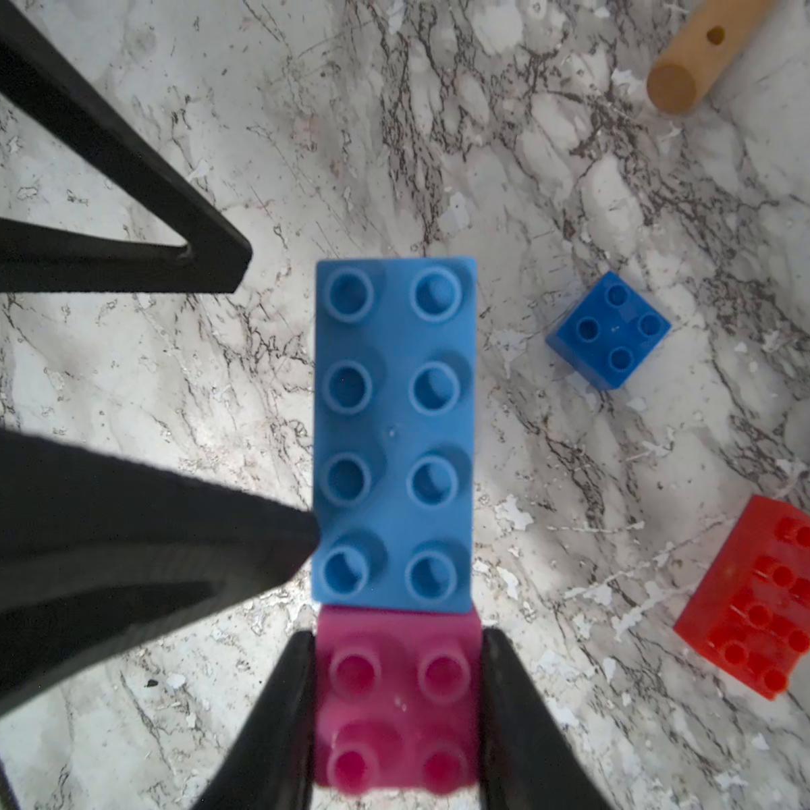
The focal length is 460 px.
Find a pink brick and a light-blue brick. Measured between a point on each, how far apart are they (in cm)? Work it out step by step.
Pink brick: at (397, 692), depth ≈ 7.9 cm
Light-blue brick: at (394, 428), depth ≈ 8.3 cm
Difference across the image ≈ 4.3 cm
Depth difference = 8.3 - 7.9 = 0.4 cm
Distance = √(difference across the image² + depth difference²) = √(4.3² + 0.4²) = 4.3 cm
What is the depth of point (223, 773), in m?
0.062
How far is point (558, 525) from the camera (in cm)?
19.7
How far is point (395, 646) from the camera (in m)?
0.080
